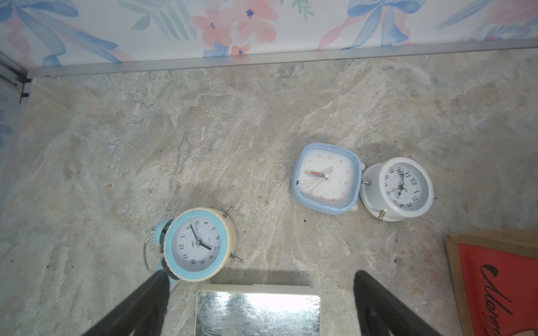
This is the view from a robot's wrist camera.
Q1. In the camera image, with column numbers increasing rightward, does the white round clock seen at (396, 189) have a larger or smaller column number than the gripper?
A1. larger

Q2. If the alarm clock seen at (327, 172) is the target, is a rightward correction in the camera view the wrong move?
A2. no

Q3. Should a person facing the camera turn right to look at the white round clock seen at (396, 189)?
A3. no

